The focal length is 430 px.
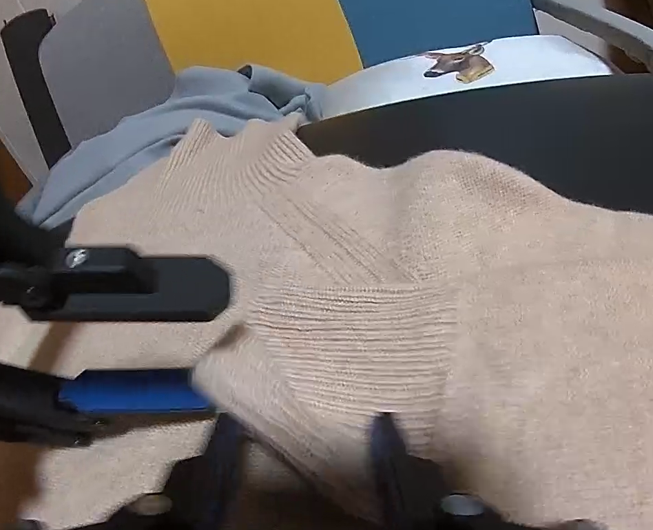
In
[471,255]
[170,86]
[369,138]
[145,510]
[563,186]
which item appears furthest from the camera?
[170,86]

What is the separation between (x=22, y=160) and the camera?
1.269 meters

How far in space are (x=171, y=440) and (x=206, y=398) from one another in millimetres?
21

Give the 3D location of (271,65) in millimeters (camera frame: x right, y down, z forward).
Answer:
(-105, -406, 780)

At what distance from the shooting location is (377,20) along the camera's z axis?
0.709 meters

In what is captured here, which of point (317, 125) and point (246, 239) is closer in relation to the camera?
point (246, 239)

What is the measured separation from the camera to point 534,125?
25.1cm

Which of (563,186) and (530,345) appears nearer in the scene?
(530,345)

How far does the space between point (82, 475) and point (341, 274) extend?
0.133 m

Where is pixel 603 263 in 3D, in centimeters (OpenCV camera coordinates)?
(9.4, -0.3, 12.1)

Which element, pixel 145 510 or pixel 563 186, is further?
pixel 563 186

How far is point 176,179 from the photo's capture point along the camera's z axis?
12.23 inches

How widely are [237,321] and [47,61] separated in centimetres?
113.2

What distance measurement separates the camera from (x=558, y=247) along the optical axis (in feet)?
0.448

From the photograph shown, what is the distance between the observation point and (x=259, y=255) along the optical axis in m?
0.197

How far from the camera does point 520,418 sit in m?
0.096

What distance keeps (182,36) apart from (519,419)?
3.027 feet

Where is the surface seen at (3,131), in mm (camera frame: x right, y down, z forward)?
(-1184, -545, 1182)

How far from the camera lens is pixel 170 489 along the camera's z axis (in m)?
0.075

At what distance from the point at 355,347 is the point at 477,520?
2.94 inches

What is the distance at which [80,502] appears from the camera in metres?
0.121

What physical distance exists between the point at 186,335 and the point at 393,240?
95 millimetres

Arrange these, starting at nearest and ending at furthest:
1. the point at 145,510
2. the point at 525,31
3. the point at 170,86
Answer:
the point at 145,510 → the point at 525,31 → the point at 170,86
